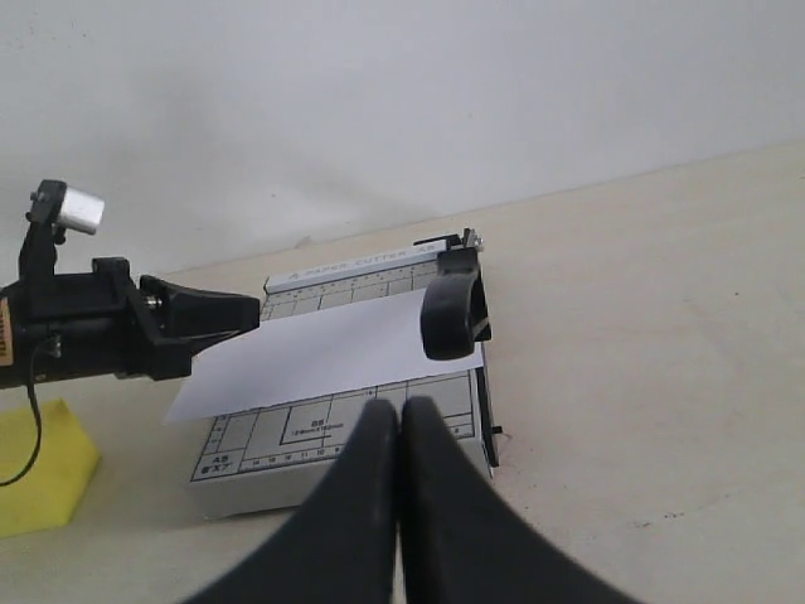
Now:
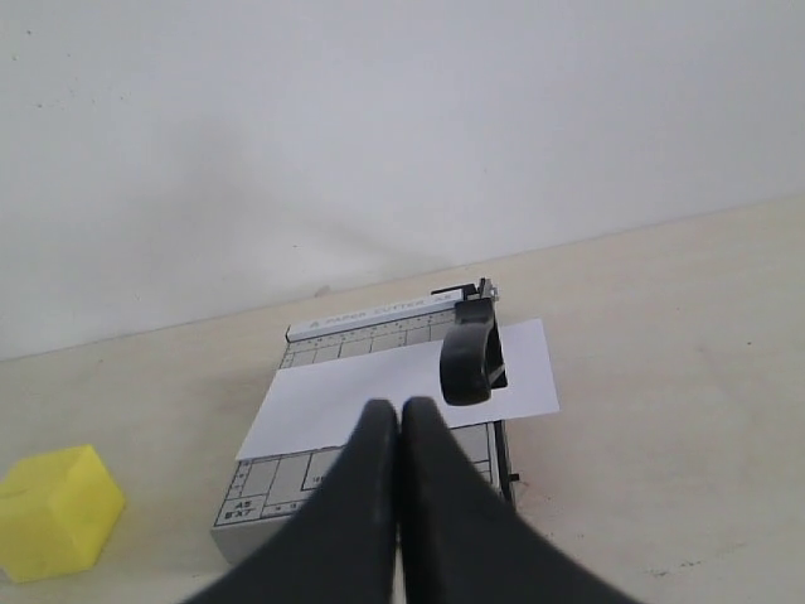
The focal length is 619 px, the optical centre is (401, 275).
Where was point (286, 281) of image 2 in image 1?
[265, 232]
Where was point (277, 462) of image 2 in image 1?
[256, 415]
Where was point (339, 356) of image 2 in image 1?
[319, 307]
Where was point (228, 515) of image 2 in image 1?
[205, 469]
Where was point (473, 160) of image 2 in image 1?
[457, 105]
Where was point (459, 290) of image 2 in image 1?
[442, 241]
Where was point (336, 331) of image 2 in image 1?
[317, 282]
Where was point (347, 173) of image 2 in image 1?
[326, 117]
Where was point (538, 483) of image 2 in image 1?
[521, 435]
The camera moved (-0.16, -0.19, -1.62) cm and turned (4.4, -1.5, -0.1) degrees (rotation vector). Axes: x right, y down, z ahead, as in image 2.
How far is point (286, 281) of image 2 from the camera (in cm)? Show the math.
Match in image 1: (265, 232)
Lens distortion: small
With the camera's turn undone = (265, 232) rotated by (-4.4, 1.5, 0.1) degrees = (282, 279)
Disparity in x = 282 - 286 = -4 px, too small to triangulate
Estimated depth ≈ 70.4 cm
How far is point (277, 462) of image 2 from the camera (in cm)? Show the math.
Match in image 1: (256, 415)
Lens distortion: small
With the camera's turn undone = (256, 415) rotated by (-4.4, 1.5, 0.1) degrees = (270, 465)
Disparity in x = 270 - 277 = -7 px, too small to triangulate
Estimated depth ≈ 41.3 cm
